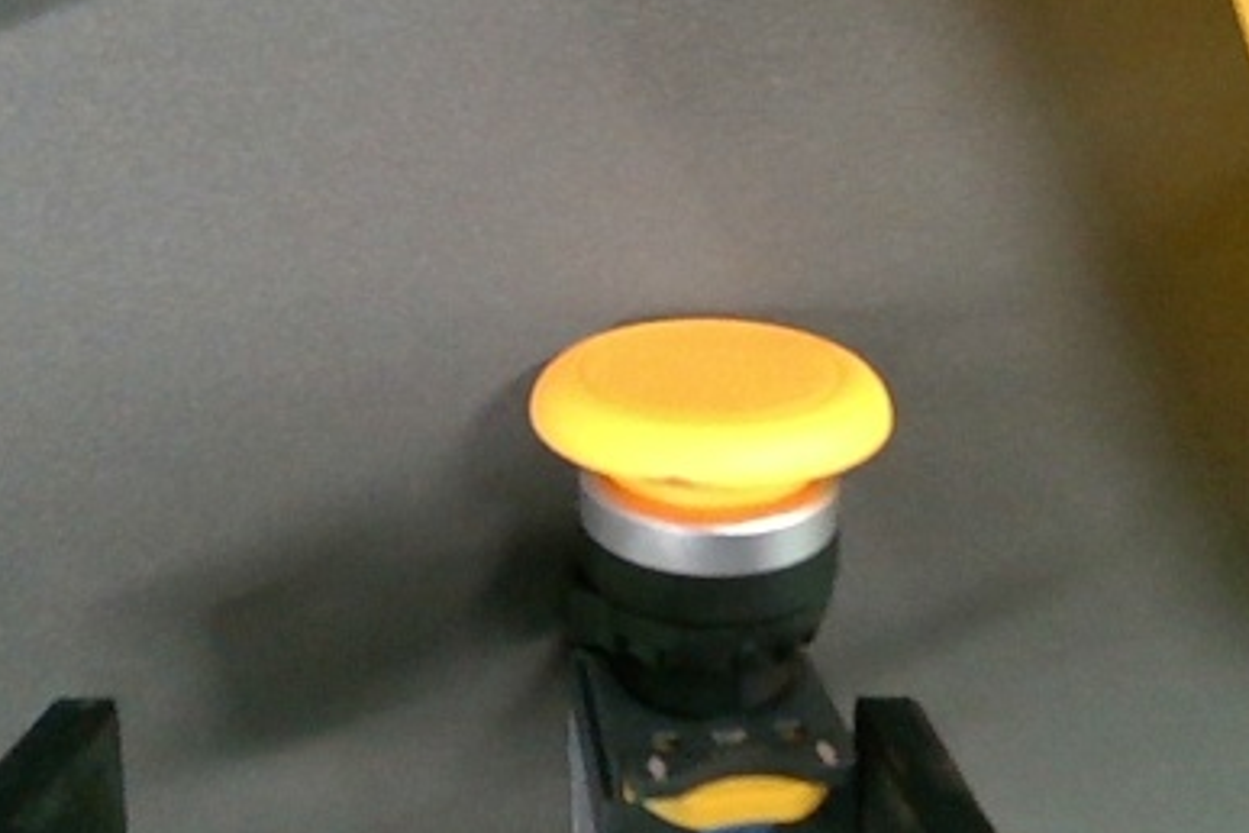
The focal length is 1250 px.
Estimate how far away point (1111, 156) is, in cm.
15.6
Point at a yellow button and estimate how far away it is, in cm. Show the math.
Pixel: (698, 411)
Edges: (530, 413), (892, 413)
Apparent span = 892 - 530 = 362 px
True span ~ 3.9 cm
Distance from the camera = focal length * true span / apparent span = 1250 * 3.9 / 362 = 13.5 cm
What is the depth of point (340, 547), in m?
0.159
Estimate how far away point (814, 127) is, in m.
0.151
